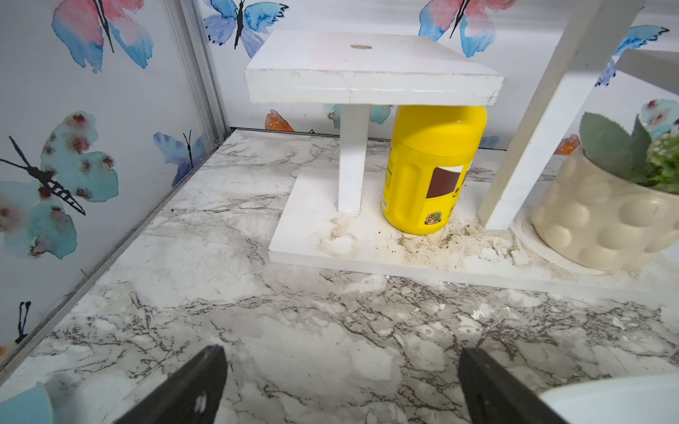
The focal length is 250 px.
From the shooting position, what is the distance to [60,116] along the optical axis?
0.269 m

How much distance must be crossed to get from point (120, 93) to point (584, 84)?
0.487 m

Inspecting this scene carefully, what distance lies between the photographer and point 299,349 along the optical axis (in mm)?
188

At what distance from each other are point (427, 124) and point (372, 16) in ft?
0.937

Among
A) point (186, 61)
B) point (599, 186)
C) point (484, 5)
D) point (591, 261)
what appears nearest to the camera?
point (599, 186)

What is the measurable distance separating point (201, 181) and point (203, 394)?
1.016 ft

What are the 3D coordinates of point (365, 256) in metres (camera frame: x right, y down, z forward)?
(0.025, 0.039, 0.233)

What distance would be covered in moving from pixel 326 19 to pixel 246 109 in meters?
0.202

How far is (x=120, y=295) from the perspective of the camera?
0.710ft

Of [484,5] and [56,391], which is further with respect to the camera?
[484,5]

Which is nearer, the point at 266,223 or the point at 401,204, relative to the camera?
the point at 401,204

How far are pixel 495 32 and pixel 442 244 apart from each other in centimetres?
33.1

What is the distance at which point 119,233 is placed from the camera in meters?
0.336

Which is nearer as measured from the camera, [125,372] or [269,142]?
[125,372]

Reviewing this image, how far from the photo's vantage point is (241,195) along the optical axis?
320mm

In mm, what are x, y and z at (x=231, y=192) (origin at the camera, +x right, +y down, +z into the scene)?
(-139, -23, 325)

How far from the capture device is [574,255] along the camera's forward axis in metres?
0.230

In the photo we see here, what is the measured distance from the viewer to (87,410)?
0.517 ft

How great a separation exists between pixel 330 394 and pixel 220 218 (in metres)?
0.209

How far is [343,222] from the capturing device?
0.265 meters

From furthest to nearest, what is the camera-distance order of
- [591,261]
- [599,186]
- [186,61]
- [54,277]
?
[186,61] > [54,277] > [591,261] > [599,186]

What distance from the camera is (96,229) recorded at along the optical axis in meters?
0.307

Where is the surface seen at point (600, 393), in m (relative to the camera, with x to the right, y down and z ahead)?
(0.127, 0.083, 0.119)
